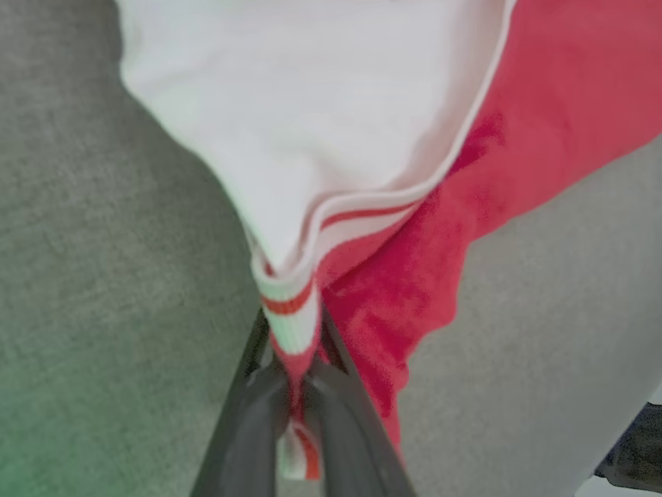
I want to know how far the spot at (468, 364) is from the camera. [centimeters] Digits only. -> 17.2
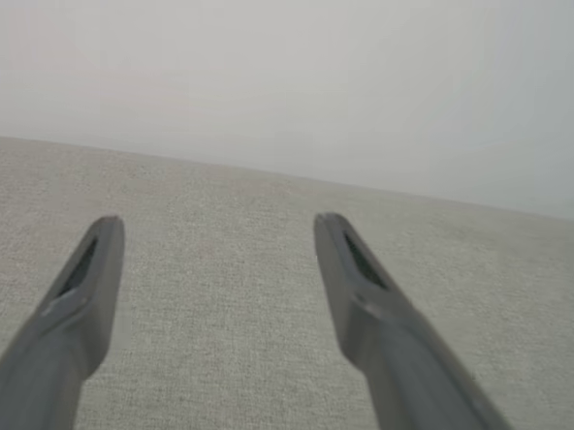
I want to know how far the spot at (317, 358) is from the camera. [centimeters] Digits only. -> 29.4
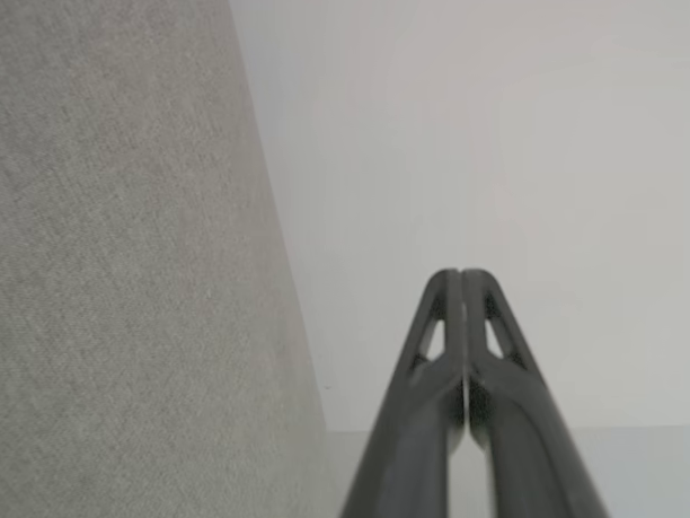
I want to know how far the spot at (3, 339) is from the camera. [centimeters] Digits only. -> 19.9
